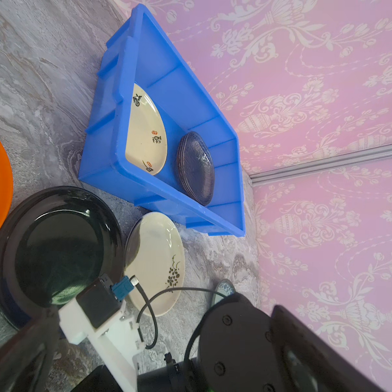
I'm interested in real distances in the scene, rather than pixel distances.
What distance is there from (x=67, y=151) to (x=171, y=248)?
0.238m

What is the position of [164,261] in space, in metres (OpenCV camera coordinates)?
(-0.059, 0.109, 0.392)

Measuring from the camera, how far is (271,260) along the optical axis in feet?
2.994

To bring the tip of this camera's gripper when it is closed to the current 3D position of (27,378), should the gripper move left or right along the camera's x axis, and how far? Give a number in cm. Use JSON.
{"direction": "left", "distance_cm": 4.6}

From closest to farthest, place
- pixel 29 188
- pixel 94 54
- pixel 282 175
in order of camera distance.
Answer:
pixel 29 188 → pixel 94 54 → pixel 282 175

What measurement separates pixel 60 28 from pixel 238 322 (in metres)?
0.389

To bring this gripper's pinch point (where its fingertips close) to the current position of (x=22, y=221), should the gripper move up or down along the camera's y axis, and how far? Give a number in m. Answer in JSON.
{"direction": "up", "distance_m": 0.026}

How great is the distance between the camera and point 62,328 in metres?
0.163

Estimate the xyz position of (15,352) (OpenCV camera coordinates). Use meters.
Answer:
(-0.057, 0.047, 0.063)

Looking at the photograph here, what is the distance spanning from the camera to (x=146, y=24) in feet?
1.020

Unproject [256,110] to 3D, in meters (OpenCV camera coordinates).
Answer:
(0.176, -0.240, 0.692)

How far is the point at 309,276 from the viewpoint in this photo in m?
0.838

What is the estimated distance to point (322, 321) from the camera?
0.781 m

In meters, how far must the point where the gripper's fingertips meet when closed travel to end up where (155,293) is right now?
0.285

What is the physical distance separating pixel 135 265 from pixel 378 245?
79.8cm

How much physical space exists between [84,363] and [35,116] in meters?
0.274

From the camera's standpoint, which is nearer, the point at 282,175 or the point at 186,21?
the point at 186,21

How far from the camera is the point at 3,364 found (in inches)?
2.29

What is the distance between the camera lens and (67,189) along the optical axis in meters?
0.233

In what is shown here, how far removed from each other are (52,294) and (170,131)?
361mm

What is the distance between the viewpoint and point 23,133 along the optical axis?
0.218m

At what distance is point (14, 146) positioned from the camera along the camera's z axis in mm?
208

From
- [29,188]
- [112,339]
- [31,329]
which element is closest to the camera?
[31,329]

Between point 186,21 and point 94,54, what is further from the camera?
point 186,21

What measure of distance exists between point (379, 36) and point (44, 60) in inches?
25.27

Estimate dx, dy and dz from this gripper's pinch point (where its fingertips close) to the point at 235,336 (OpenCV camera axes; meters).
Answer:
(0.038, 0.034, 0.051)

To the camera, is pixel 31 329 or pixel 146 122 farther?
pixel 146 122
